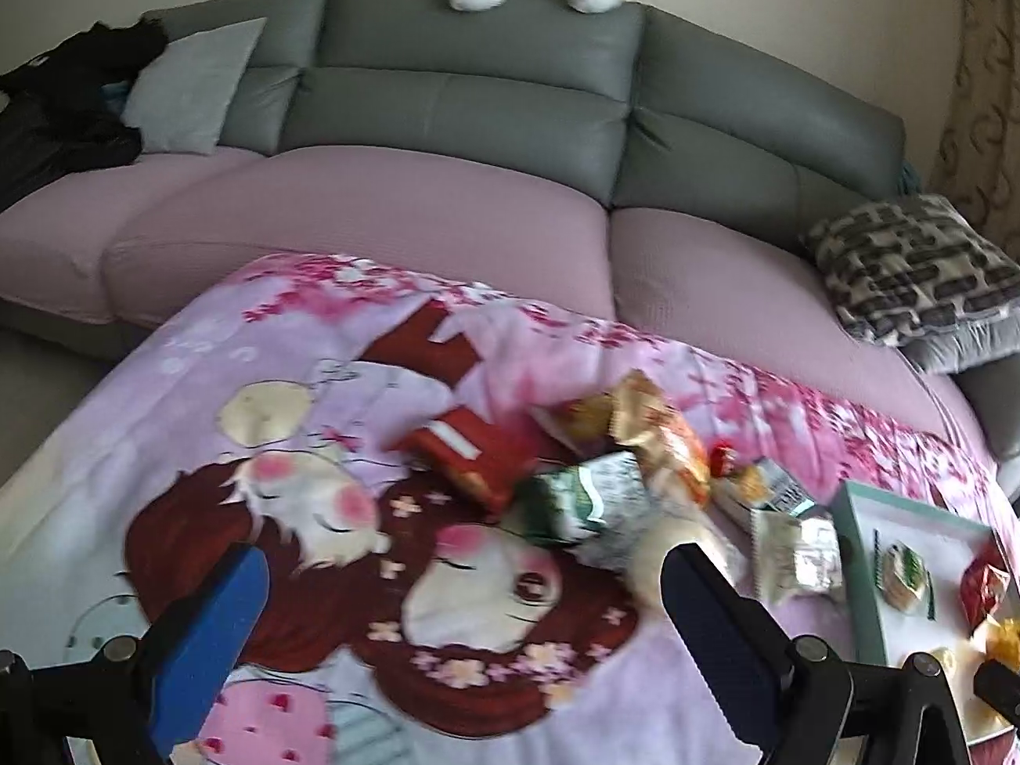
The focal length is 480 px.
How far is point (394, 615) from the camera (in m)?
0.220
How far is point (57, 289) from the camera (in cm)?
62.3
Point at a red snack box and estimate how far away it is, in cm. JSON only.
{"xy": [483, 461], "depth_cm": 27.3}
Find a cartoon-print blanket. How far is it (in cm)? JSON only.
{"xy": [448, 701], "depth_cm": 19.0}
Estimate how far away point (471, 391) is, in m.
0.337
